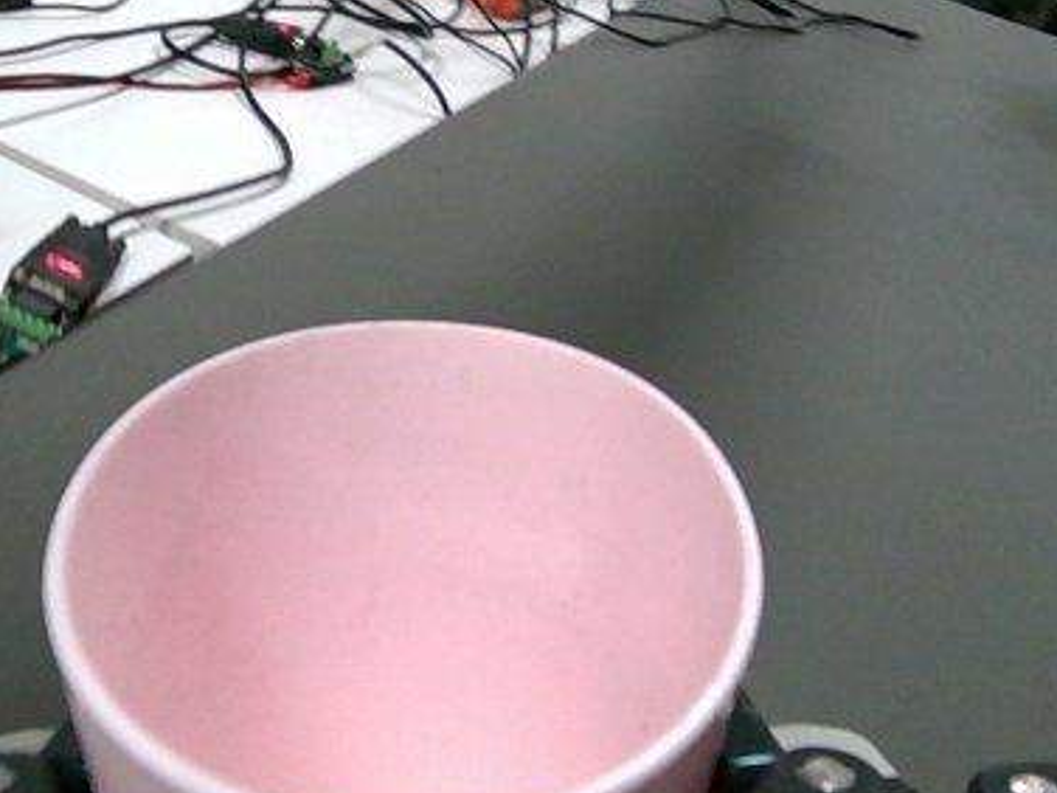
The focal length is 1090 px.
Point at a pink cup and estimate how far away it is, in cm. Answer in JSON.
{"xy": [403, 591], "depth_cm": 15.5}
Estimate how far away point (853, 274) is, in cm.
66.1
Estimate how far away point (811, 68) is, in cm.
100.9
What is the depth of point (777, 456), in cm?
48.6
